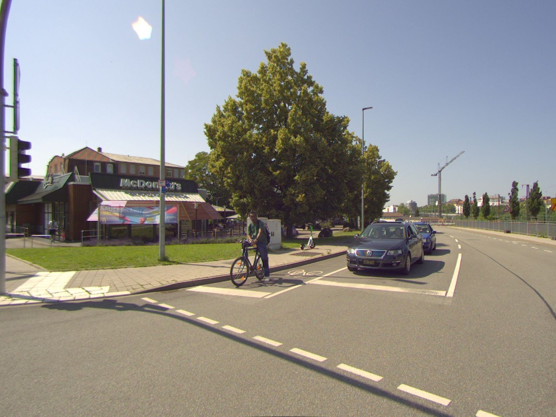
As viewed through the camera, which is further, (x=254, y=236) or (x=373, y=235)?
(x=373, y=235)

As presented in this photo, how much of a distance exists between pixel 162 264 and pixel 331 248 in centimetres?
767

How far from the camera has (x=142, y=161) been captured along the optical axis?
77.1m

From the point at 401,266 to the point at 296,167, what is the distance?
40.1ft

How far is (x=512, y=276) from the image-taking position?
28.2 ft

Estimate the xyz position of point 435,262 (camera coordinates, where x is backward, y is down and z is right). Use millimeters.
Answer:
(-11255, 1737, 5242)

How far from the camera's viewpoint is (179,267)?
9.24m

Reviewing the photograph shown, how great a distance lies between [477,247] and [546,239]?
362 inches

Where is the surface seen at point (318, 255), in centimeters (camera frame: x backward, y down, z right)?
(-1325, 176, 159)

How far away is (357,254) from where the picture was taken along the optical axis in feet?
30.0

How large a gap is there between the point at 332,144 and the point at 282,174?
348cm

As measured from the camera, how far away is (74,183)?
27.0 meters

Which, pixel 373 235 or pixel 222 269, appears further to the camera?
pixel 373 235

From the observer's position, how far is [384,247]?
30.5ft

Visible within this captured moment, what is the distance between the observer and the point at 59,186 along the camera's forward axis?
2755 cm

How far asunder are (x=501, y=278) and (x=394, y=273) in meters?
2.53

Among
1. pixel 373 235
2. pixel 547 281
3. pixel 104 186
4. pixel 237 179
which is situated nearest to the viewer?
pixel 547 281

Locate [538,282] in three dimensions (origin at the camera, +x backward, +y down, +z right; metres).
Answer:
(-7.86, 1.67, 6.11)

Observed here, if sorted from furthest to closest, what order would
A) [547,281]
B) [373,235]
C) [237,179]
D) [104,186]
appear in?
[104,186], [237,179], [373,235], [547,281]

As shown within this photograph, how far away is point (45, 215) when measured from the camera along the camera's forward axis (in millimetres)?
31492

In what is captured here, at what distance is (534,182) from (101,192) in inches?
1597

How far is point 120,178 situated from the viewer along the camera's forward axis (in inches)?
1134

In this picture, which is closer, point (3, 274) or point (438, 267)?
point (3, 274)
